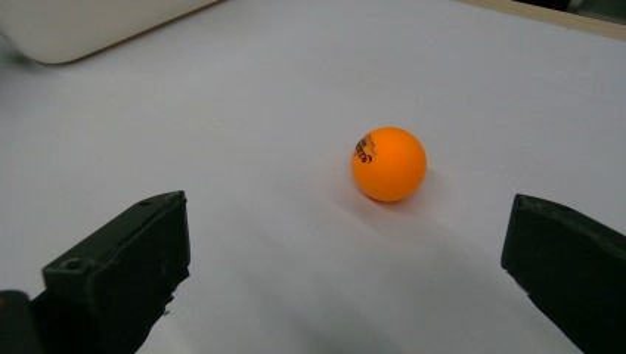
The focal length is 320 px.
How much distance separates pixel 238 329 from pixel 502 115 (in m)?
0.21

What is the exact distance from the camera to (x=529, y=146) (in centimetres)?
20.0

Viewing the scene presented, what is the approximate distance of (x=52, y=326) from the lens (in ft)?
0.16

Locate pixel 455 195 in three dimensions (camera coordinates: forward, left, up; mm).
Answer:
(181, -81, -11)

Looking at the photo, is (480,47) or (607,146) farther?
(480,47)

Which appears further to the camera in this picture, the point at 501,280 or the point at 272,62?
the point at 272,62

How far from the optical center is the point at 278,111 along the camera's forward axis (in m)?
0.24

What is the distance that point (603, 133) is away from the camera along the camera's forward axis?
0.20 m

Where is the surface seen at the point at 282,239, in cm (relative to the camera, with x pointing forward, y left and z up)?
(16.8, 1.6, -3.3)

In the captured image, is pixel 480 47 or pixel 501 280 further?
pixel 480 47

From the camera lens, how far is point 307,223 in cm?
17.4

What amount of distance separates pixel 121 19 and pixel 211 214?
239 millimetres

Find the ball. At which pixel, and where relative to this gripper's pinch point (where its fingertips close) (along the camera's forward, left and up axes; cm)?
(387, 164), offset (4.5, -2.8, 1.3)

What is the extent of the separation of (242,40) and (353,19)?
11.5 centimetres

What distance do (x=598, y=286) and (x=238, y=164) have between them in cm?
17.7

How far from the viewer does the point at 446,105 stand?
231 millimetres

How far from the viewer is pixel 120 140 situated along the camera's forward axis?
22.6cm

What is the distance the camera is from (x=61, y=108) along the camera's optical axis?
25.4cm
